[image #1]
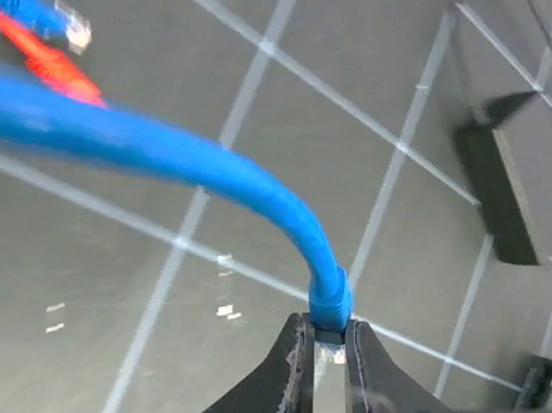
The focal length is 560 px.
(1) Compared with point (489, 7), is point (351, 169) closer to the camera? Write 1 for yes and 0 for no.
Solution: 1
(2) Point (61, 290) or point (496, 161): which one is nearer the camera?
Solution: Point (61, 290)
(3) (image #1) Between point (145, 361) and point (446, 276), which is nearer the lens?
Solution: Point (145, 361)
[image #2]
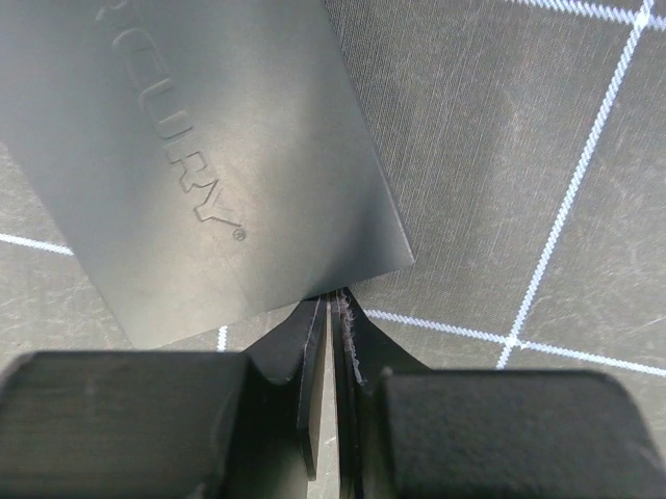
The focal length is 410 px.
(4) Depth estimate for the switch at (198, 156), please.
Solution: 11.9cm
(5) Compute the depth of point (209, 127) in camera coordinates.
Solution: 11.6cm
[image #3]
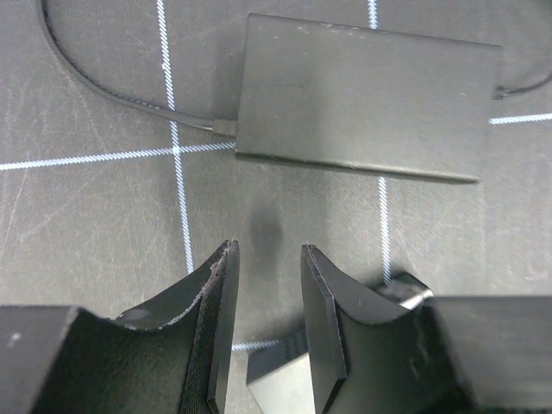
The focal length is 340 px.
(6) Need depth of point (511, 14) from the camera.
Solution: 16.8cm
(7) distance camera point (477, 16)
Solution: 16.8cm
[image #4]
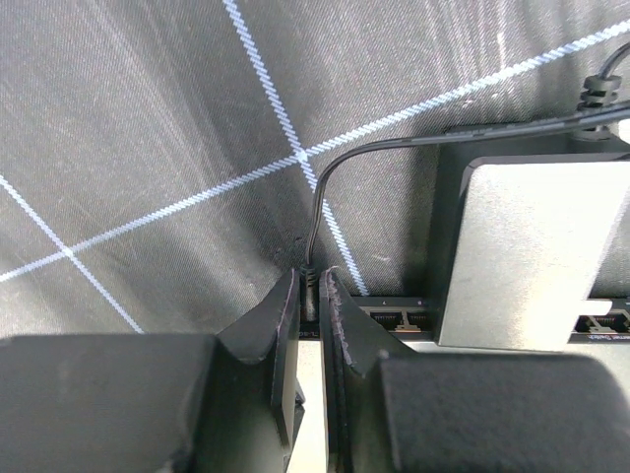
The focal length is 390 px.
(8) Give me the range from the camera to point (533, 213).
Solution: 10.2cm
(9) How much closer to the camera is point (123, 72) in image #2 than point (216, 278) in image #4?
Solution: 4.8cm
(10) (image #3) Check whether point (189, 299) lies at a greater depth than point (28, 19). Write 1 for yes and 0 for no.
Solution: 0
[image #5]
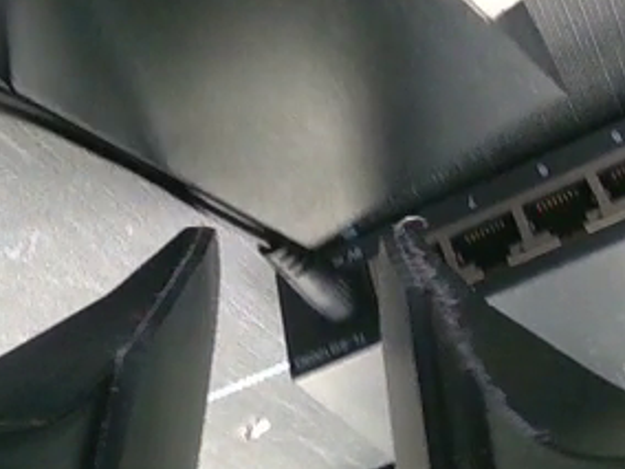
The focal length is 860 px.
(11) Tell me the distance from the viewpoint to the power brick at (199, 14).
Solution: 9.1cm
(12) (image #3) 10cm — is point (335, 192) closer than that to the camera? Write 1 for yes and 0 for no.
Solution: 0
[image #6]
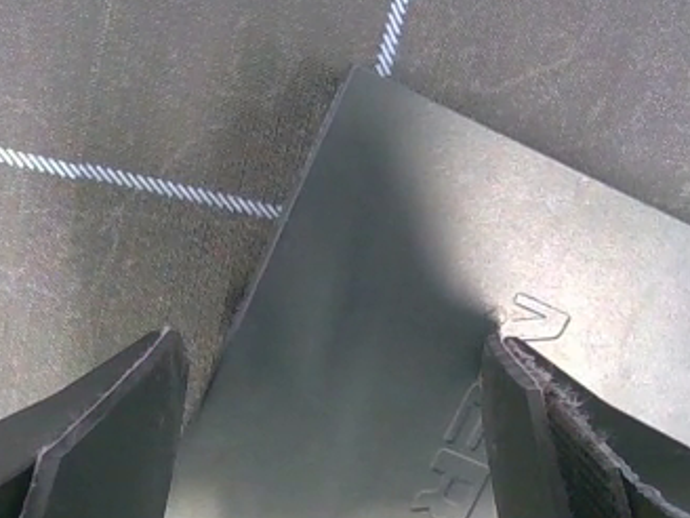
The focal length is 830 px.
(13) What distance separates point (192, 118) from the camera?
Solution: 16.4cm
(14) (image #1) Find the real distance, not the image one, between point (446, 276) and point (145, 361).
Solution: 20.4cm
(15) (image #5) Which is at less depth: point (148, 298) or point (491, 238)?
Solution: Point (148, 298)
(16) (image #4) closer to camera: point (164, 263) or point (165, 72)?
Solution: Point (165, 72)
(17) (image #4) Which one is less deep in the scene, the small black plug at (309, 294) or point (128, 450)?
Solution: Point (128, 450)
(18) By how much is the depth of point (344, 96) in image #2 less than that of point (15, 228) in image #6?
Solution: 5.1cm
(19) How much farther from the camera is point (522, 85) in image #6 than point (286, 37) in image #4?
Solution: 5.6cm
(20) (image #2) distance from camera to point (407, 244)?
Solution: 13.0cm
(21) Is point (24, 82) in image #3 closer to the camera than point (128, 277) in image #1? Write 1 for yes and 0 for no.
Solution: 1
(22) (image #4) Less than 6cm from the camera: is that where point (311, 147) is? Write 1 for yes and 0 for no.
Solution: 0
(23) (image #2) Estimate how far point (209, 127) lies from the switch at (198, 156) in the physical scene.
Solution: 0.9cm
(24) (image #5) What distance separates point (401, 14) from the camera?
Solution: 9.4cm
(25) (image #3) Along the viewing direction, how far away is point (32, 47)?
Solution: 16.4cm
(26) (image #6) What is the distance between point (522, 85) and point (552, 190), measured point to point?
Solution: 2.7cm
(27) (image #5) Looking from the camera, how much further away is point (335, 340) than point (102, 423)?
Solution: 9.0cm
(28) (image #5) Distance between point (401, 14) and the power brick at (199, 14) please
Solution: 2.2cm
